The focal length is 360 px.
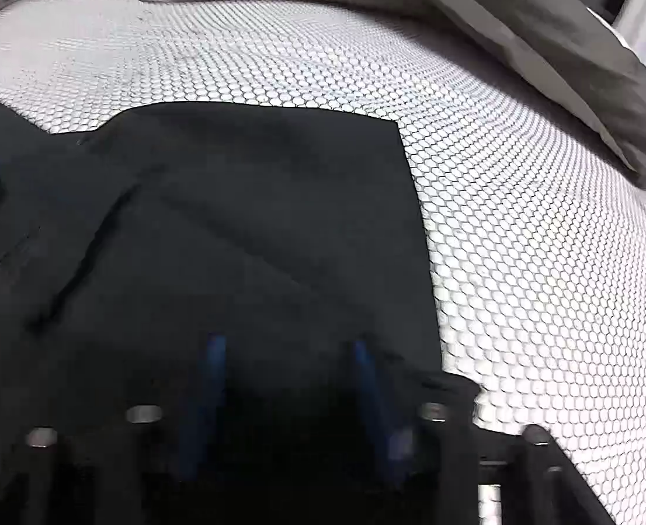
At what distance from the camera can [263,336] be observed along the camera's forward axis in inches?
5.40

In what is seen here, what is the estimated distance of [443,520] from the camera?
0.050 meters

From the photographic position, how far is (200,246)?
0.514 ft

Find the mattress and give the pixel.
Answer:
[535,235]

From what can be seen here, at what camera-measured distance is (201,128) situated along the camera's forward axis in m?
0.200

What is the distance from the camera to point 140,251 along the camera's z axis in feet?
0.484

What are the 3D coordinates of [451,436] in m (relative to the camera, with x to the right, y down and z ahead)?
(0.031, 0.041, 0.075)

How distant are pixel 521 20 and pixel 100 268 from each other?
1.446ft

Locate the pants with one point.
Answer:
(242, 218)

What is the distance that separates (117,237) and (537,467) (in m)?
0.179

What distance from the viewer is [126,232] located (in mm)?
151

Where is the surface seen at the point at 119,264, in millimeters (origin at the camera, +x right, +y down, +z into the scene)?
(-89, 1, 141)

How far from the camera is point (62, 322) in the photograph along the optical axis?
12.0 cm

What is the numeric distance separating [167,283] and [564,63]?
1.392 ft

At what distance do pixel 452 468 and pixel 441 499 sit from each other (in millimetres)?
10

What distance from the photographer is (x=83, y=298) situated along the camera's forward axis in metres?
0.128
